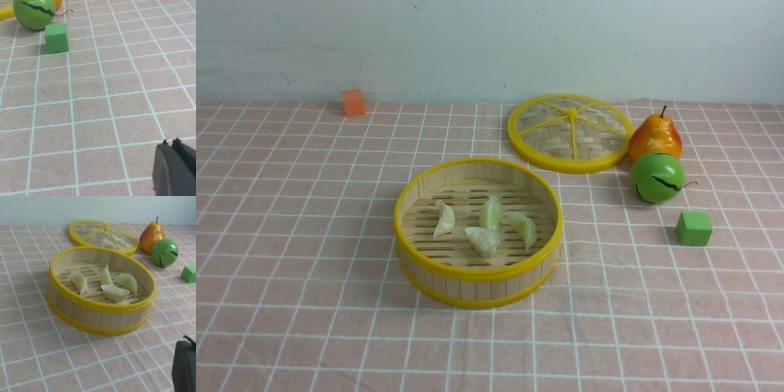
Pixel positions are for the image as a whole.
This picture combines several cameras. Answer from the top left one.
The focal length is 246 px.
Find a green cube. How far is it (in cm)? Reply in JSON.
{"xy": [56, 38], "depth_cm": 39.9}
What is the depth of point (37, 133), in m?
0.296
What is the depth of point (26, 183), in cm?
25.0
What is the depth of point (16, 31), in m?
0.490
